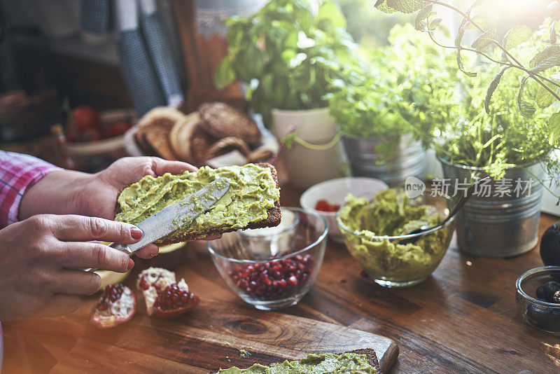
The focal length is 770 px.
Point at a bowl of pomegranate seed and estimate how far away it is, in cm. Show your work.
Pixel: (273, 259)
Endpoints: (224, 279), (326, 235)
Size in pixels = √((326 - 224)² + (279 - 235)²) = 111 px
Physical size ≈ 11.3 cm
Distance from the camera = focal length · physical size / size in pixels = 770 · 11.3 / 111 = 78.4 cm
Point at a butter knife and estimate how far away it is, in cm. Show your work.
Pixel: (176, 216)
Endpoints: (85, 270), (229, 182)
Size in pixels = √((229 - 85)² + (270 - 182)²) = 169 px
Physical size ≈ 15.6 cm
Distance from the camera = focal length · physical size / size in pixels = 770 · 15.6 / 169 = 71.1 cm
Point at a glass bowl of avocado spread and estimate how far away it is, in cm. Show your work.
Pixel: (389, 232)
Endpoints: (340, 230), (451, 237)
Size in pixels = √((451 - 340)² + (237 - 230)²) = 111 px
Physical size ≈ 11.2 cm
Distance from the camera = focal length · physical size / size in pixels = 770 · 11.2 / 111 = 77.7 cm
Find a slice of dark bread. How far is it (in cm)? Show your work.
Pixel: (215, 231)
Endpoints: (157, 244), (278, 203)
Size in pixels = √((278 - 157)² + (244 - 203)²) = 128 px
Physical size ≈ 11.9 cm
Distance from the camera = focal length · physical size / size in pixels = 770 · 11.9 / 128 = 71.6 cm
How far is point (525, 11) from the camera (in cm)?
77.6
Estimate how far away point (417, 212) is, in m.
0.807
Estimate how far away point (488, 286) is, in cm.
76.0
